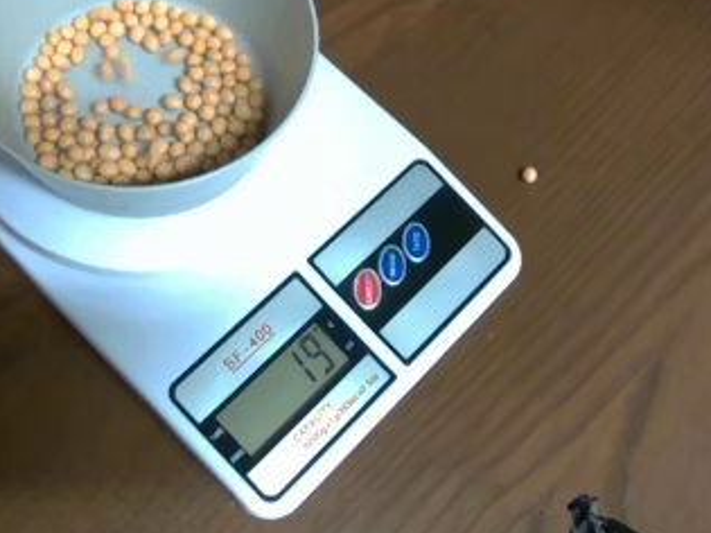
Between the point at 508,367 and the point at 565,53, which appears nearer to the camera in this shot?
the point at 508,367

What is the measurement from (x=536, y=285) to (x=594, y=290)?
2.6 centimetres

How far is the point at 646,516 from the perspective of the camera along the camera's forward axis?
0.295 m

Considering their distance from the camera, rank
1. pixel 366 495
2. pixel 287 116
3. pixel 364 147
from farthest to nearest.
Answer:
1. pixel 364 147
2. pixel 366 495
3. pixel 287 116

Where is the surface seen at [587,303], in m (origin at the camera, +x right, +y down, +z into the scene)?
(0.097, 0.016, 0.325)

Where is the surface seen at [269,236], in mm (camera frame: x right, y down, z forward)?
(-34, -12, 280)

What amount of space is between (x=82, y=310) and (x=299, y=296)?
80 mm

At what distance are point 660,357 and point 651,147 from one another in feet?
0.332

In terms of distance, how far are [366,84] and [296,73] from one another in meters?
0.096

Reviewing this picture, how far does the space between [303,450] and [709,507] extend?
16.4cm

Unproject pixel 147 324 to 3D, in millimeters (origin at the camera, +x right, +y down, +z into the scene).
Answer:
(-75, 21, 258)

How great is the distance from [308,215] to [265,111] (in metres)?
0.043

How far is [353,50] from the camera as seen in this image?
34.9cm

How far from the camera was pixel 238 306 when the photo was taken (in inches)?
10.59

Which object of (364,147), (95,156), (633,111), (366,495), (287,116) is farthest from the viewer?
(633,111)

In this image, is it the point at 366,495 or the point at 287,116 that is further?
the point at 366,495

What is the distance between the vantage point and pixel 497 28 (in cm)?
37.0

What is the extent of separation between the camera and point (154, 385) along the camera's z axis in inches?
9.92

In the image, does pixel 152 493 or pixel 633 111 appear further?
pixel 633 111

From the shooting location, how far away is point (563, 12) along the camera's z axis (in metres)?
0.382

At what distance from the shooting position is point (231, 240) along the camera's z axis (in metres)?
0.276

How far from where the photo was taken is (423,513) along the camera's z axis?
10.90 inches

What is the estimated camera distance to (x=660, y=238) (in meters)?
0.344
